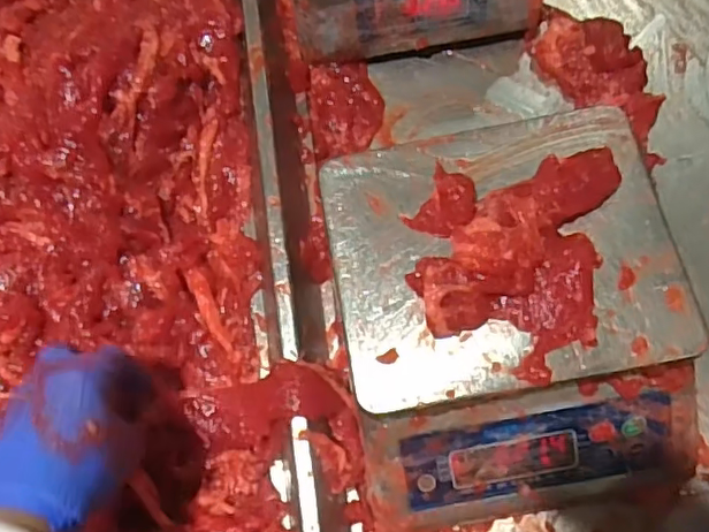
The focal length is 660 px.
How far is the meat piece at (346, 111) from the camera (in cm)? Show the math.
Edges: (346, 63), (346, 155)
Actual size ≈ 8.6 cm
Apparent size = 155 - 63 = 92 px
Distance = focal length * actual size / apparent size = 660 * 8.6 / 92 = 61.7 cm
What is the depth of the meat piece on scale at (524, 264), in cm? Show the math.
Edges: (545, 157), (544, 383)
Actual size ≈ 14.3 cm
Apparent size = sqrt((545 - 544)^2 + (383 - 157)^2) = 226 px
Distance = focal length * actual size / apparent size = 660 * 14.3 / 226 = 41.8 cm
